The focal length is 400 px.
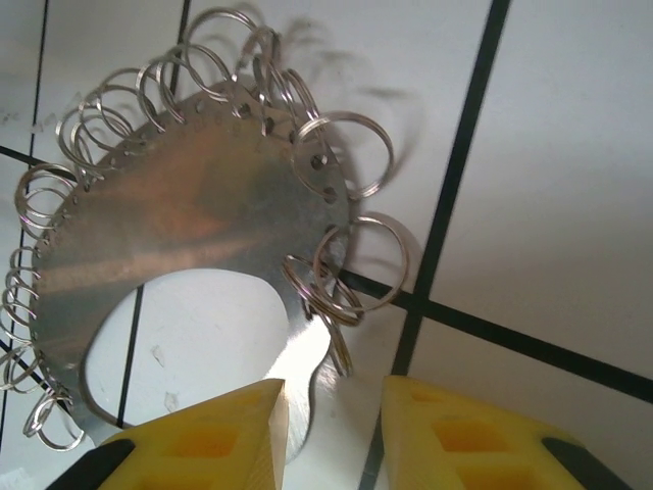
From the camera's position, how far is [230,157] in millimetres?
118

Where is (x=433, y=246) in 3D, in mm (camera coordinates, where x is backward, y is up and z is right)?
(-88, 1, 23)

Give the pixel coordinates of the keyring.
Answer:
[184, 204]

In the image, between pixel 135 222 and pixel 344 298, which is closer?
pixel 344 298

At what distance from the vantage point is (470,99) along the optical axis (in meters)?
0.083

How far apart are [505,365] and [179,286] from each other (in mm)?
101

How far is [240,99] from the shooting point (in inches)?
4.56

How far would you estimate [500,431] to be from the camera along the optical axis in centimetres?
6.6

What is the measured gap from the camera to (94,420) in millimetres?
162

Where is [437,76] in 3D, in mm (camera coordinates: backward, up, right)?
(-87, 38, 24)

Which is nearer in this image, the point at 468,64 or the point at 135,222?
the point at 468,64

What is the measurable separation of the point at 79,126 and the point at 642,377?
193 millimetres

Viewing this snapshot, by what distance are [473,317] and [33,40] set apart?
0.744ft

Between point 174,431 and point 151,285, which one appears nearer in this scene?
point 174,431

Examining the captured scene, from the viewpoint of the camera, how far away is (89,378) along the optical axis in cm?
16.6

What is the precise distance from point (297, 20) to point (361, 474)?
117 millimetres

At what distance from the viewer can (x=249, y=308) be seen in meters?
0.117

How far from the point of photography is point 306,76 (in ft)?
0.345
